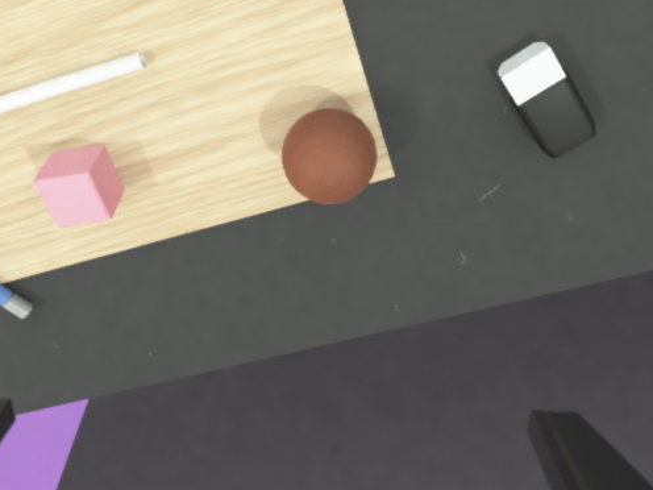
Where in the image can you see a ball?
[329, 156]

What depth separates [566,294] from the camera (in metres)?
0.722

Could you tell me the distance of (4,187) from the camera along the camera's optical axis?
0.987ft

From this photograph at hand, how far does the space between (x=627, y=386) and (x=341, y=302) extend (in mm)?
402

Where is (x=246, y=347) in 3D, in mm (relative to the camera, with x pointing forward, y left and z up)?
(381, 50, -64)

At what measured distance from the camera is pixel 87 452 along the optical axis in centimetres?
77.2

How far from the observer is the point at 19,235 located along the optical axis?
12.60 inches

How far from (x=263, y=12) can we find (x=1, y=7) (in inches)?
4.30

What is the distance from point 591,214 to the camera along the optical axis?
12.58 inches

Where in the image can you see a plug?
(547, 100)

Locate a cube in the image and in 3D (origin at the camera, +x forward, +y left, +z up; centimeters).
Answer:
(79, 186), at (26.9, 11.2, 2.7)

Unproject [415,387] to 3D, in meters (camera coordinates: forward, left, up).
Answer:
(0.690, -0.100, -0.161)

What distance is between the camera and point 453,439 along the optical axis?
63.0cm

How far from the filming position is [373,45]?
10.20 inches

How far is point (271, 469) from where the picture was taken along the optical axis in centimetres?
67.0

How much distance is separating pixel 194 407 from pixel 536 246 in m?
0.561
